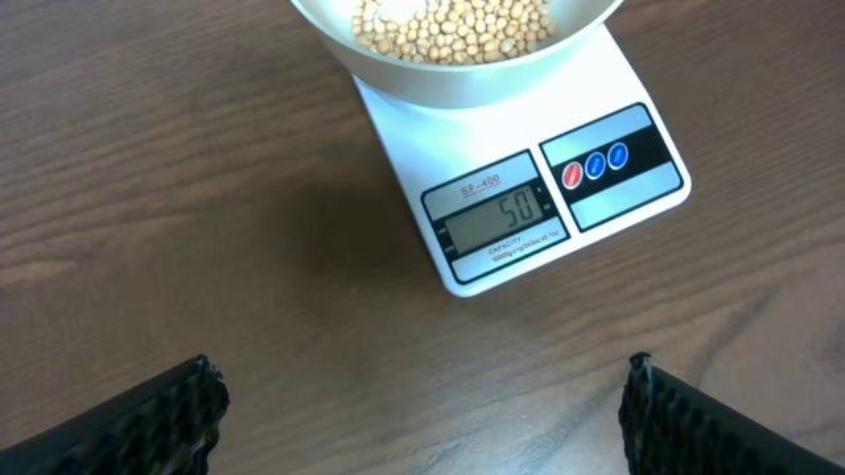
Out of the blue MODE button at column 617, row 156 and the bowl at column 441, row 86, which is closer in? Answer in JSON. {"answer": "bowl"}
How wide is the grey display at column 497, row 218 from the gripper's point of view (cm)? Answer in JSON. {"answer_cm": 2.0}
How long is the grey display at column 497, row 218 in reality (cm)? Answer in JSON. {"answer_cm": 5.1}
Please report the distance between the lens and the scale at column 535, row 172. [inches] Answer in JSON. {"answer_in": 9.3}
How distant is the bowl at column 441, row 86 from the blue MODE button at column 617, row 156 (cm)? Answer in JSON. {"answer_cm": 11.8}
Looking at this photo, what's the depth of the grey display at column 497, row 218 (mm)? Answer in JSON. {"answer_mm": 234}
